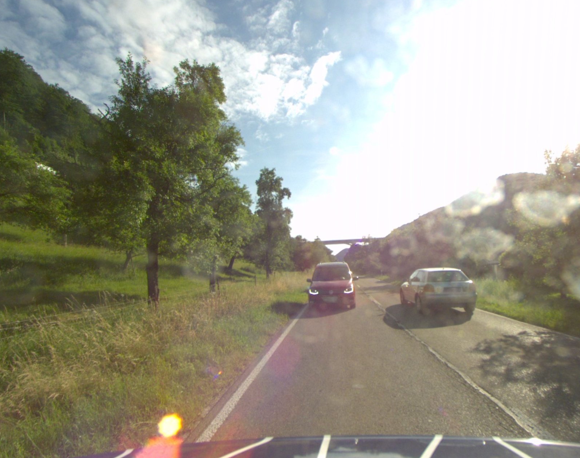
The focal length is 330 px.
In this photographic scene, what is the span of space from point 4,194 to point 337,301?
671 inches

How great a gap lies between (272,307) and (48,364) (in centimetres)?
752

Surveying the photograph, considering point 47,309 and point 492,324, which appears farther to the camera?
point 47,309

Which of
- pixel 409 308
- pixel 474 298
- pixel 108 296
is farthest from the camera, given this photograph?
pixel 108 296

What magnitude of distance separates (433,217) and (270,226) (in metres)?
14.4

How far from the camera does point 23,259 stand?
1641 cm

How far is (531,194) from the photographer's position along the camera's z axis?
10.2m

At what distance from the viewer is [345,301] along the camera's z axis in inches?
451

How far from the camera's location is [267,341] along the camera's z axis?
7.50 m

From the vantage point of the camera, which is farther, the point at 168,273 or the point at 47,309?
the point at 168,273

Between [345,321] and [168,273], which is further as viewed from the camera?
[168,273]

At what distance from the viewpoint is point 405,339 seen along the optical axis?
6814 millimetres

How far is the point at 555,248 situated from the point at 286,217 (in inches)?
919

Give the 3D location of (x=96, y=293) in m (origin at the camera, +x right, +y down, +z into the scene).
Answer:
(-7.43, 2.62, 13.70)

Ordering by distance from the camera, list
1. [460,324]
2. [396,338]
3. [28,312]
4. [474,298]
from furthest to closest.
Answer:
[28,312], [460,324], [474,298], [396,338]

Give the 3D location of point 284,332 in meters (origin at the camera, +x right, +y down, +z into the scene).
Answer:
(-0.09, 2.81, 8.68)

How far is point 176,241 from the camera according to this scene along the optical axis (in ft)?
39.2

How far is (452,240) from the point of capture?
27249 millimetres

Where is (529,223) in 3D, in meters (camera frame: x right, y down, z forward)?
(7.99, -0.18, 10.18)

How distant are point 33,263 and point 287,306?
38.0ft

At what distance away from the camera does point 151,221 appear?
34.4 feet

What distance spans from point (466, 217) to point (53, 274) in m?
28.7

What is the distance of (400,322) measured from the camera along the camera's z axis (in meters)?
8.89
